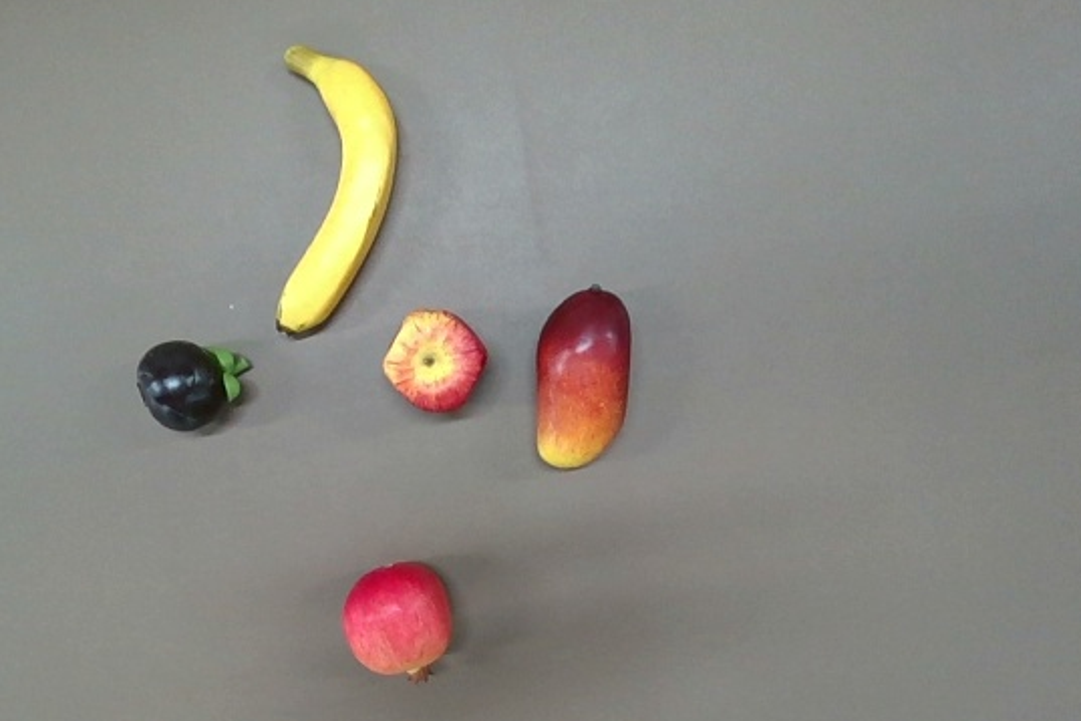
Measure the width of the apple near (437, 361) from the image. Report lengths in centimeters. about 5.8 cm
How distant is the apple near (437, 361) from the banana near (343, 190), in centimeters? about 12.9 cm
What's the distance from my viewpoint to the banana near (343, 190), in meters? about 0.508 m
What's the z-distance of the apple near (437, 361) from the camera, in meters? about 0.504 m
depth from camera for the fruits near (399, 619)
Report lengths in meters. about 0.532 m
